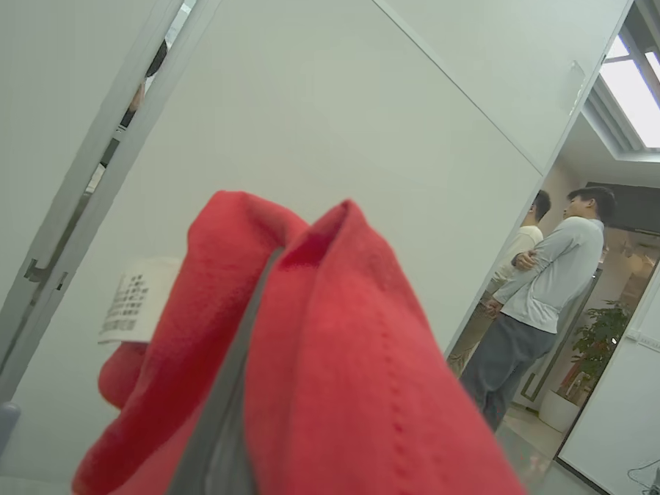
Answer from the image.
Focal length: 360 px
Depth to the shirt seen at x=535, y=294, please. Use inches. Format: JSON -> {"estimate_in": 69.6}
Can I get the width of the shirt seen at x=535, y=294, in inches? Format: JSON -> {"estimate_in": 10.8}
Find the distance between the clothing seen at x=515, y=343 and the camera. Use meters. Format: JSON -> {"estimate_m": 1.778}
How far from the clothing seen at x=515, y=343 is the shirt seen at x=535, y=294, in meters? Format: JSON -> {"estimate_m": 0.266}
